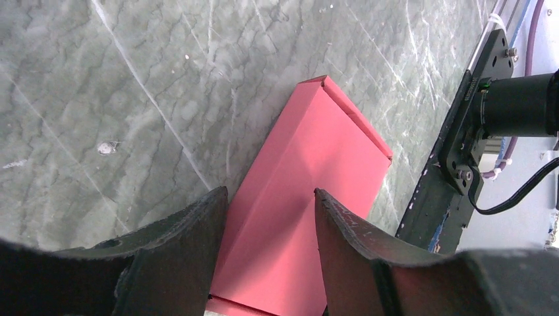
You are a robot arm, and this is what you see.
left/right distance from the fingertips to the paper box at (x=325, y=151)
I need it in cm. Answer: right by 3.2
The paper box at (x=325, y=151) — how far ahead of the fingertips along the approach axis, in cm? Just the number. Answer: 2.3
